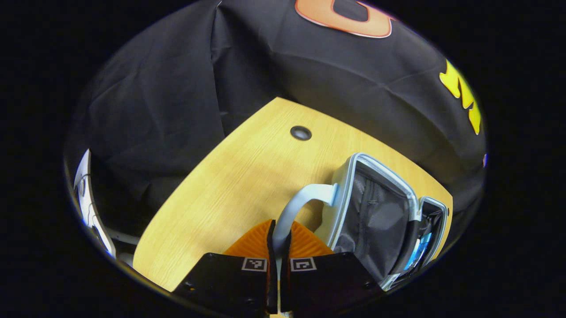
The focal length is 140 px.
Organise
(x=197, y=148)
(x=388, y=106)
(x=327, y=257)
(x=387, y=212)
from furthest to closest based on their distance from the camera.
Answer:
1. (x=197, y=148)
2. (x=388, y=106)
3. (x=387, y=212)
4. (x=327, y=257)

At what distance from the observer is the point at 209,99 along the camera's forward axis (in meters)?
0.40

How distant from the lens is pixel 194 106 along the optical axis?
1.190 feet

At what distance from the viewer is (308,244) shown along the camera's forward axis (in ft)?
0.29

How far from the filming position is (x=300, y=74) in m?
0.32

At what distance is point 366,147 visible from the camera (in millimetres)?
342

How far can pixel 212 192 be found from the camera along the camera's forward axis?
21.1cm

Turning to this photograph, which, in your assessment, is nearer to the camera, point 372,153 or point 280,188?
point 280,188

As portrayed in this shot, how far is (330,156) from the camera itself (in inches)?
11.87

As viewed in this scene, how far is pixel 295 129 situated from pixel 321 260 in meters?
0.31

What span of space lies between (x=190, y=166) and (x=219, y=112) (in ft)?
0.94

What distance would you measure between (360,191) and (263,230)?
0.20 m

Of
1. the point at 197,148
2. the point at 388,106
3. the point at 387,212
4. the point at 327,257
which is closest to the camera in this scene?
the point at 327,257

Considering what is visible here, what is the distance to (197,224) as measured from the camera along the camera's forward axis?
0.569 feet

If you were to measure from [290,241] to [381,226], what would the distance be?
21.3cm

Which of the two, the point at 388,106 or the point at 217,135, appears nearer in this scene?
the point at 388,106

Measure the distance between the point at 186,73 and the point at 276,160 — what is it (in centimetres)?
39.4

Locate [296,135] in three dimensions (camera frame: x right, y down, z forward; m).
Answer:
(0.032, -0.065, 0.319)

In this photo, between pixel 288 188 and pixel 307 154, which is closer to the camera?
pixel 288 188

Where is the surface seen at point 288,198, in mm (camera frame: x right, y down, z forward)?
(11, 75, 233)

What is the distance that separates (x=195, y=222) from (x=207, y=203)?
4.4cm

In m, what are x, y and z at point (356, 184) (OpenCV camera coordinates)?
(0.139, 0.051, 0.234)

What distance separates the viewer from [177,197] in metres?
0.19
